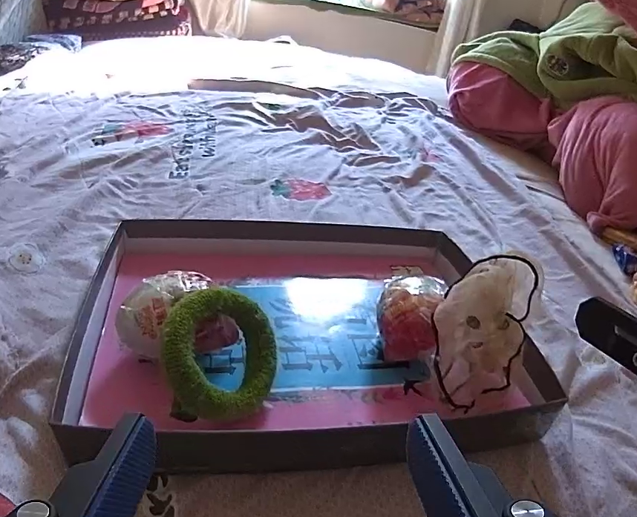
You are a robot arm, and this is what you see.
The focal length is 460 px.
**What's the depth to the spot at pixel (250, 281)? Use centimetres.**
36.8

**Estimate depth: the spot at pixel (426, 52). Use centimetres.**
291.2

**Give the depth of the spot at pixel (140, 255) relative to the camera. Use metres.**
0.377

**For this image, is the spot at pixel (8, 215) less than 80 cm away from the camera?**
yes

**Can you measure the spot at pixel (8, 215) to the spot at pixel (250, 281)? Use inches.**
10.2

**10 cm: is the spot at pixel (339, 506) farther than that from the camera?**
yes

